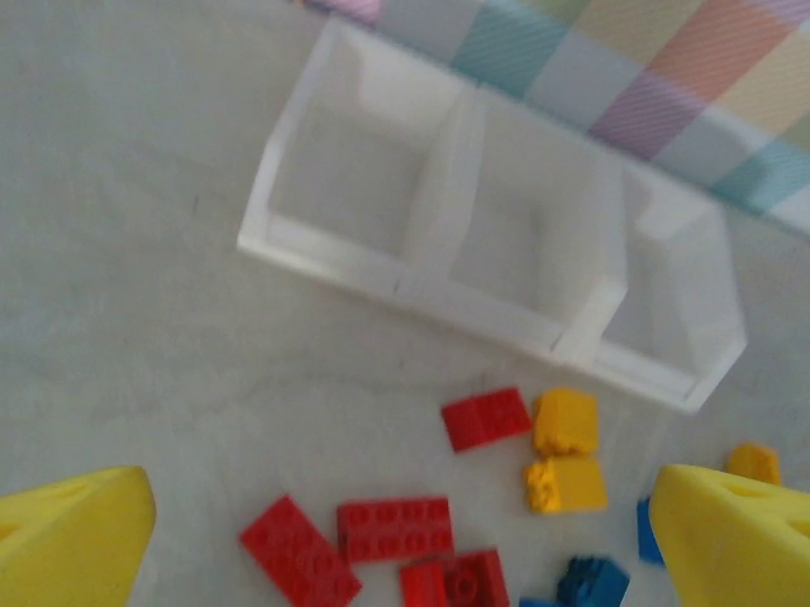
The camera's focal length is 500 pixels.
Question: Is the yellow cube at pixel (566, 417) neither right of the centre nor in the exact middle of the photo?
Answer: no

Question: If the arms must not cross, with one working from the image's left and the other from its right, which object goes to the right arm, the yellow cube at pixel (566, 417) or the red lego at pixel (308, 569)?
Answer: the yellow cube

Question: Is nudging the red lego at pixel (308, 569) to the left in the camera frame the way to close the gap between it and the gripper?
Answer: no

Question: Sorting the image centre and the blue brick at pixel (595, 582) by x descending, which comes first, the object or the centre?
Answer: the object

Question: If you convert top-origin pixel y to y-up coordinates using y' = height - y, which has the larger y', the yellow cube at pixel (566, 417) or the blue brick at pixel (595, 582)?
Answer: the yellow cube

